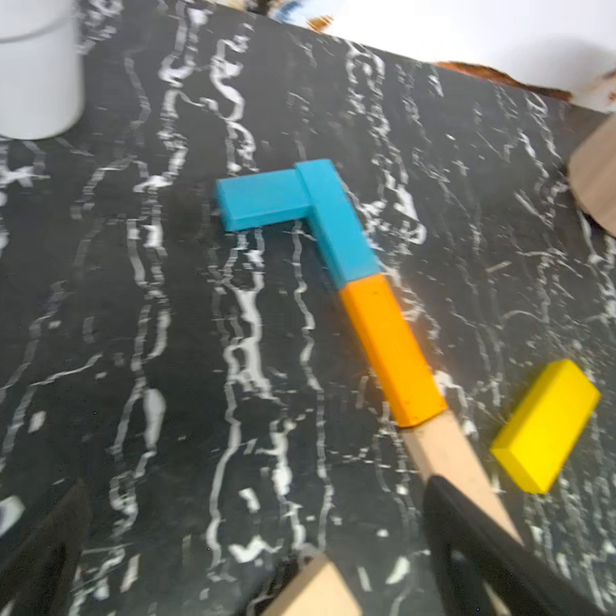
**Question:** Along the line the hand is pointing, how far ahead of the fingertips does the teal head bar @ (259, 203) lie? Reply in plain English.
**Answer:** The forward offset of the teal head bar @ (259, 203) from the gripper's fingertips along the gripper's axis is 0.163 metres.

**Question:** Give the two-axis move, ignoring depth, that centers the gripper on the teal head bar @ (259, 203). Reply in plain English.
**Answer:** In the wrist camera view, aligning the jaws with the teal head bar @ (259, 203) takes a move of 0.001 metres right and 0.039 metres up.

